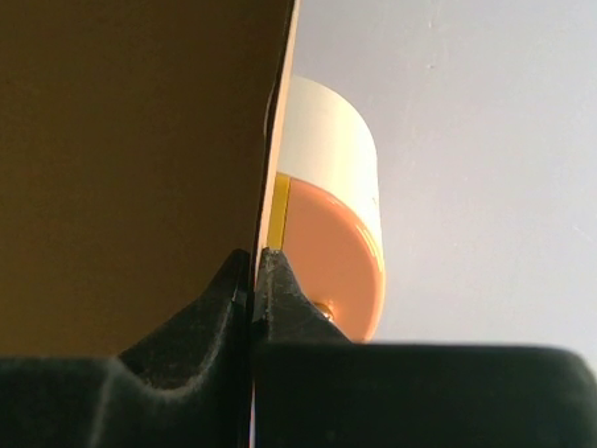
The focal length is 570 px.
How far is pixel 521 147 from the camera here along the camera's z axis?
1.944 feet

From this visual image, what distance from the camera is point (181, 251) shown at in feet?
0.61

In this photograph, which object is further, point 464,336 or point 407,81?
point 464,336

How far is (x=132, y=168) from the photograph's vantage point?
0.19m

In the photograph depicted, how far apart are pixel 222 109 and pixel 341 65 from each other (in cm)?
41.6

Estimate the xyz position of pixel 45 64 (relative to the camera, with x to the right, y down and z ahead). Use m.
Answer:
(-0.084, -0.053, 0.185)

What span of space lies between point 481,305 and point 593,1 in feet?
1.11

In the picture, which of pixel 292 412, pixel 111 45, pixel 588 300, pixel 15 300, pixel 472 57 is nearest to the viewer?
pixel 292 412

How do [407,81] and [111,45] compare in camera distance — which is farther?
[407,81]

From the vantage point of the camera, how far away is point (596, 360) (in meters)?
0.69

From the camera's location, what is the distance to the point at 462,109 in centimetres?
58.0

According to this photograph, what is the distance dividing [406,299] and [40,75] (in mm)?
540

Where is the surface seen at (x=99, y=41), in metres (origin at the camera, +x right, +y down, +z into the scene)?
(-0.064, -0.059, 0.180)

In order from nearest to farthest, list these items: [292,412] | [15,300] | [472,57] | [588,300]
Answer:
[292,412] → [15,300] → [472,57] → [588,300]

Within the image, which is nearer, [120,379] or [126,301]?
[120,379]

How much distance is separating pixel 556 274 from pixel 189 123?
572 mm

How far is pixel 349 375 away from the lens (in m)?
0.03

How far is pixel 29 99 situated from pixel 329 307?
11.25 inches

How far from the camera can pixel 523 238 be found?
63.1cm

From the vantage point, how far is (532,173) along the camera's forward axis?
603 millimetres

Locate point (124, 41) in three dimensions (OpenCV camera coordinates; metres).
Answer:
(-0.056, -0.058, 0.179)

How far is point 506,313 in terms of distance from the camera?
2.189 feet

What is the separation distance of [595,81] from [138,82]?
0.52m
